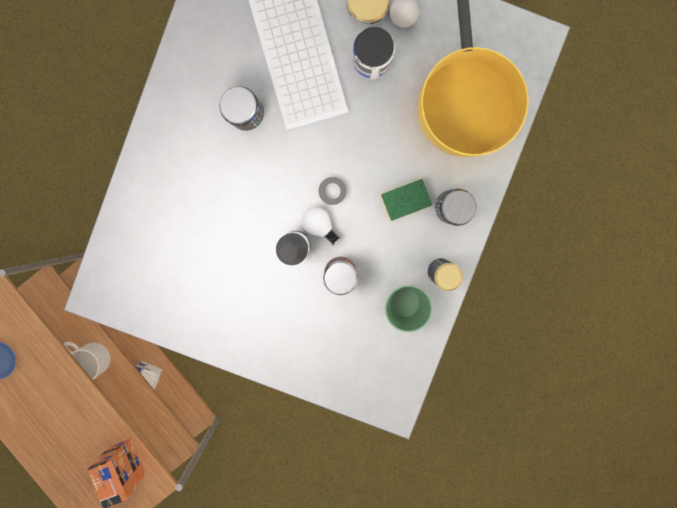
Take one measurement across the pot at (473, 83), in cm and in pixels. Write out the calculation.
Real size ≈ 20.3 cm
Edges: (434, 67), (527, 105)
Apparent size = sqrt((527 - 434)^2 + (105 - 67)^2) = 100 px
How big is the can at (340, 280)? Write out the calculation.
Real size ≈ 7.2 cm
Edges: (340, 257), (340, 295)
Apparent size = 295 - 257 = 38 px
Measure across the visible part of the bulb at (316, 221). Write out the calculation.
Real size ≈ 8.7 cm
Edges: (306, 210), (336, 241)
Apparent size = sqrt((336 - 306)^2 + (241 - 210)^2) = 43 px
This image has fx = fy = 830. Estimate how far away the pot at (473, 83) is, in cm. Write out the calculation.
Depth = focal length * real size / apparent size = 830 * 20.3 / 100 = 168.5 cm
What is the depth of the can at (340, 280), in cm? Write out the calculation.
Depth = focal length * real size / apparent size = 830 * 7.2 / 38 = 157.3 cm
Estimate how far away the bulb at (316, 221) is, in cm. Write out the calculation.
Depth = focal length * real size / apparent size = 830 * 8.7 / 43 = 167.9 cm
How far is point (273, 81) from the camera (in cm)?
164.2
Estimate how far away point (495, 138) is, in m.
1.66
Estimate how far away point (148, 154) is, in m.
1.67
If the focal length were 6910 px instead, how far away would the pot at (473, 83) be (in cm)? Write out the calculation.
Depth = focal length * real size / apparent size = 6910 * 20.3 / 100 = 1402.7 cm
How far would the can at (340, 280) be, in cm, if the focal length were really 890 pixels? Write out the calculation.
Depth = focal length * real size / apparent size = 890 * 7.2 / 38 = 168.6 cm
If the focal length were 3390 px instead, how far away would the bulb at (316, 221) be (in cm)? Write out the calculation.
Depth = focal length * real size / apparent size = 3390 * 8.7 / 43 = 685.9 cm
